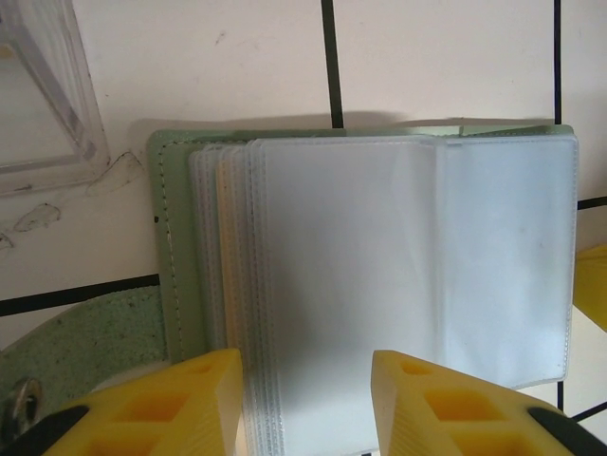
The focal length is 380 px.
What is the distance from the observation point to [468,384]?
7.2 centimetres

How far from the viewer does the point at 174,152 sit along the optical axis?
100 mm

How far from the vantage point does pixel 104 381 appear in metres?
0.100

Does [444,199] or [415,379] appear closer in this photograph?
[415,379]

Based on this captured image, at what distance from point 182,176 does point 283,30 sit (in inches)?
2.03

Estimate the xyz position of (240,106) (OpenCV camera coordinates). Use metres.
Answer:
(-0.017, -0.035, 0.106)

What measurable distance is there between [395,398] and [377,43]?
0.341 ft

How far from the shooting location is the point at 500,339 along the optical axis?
138 mm

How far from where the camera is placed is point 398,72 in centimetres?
12.3

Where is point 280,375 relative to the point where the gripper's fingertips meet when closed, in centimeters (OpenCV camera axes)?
(-0.8, 0.8, 1.5)

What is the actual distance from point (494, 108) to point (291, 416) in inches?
5.05

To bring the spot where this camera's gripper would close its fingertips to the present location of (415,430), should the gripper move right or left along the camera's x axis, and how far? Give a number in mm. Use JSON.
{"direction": "right", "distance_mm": 17}

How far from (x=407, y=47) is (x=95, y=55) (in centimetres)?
9.3

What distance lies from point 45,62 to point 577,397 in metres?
0.237

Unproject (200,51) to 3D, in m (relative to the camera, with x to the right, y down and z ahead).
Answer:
(-0.027, -0.048, 0.101)

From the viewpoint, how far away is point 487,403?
6.7 centimetres

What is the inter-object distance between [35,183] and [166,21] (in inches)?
2.08

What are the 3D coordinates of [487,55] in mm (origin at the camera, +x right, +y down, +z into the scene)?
(68, -64, 135)

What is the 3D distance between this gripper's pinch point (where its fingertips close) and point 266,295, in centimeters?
2.3

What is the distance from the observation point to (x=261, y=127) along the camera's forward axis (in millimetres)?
109

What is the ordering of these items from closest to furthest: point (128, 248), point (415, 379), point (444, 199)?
point (415, 379), point (128, 248), point (444, 199)

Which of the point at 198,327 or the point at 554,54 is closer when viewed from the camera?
the point at 198,327

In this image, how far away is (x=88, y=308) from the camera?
3.82 inches

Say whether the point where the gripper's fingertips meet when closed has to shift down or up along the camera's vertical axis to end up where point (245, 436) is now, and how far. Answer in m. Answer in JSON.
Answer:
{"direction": "down", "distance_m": 0.026}

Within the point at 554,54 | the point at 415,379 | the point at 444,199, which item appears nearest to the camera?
the point at 415,379

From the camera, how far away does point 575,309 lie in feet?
0.543
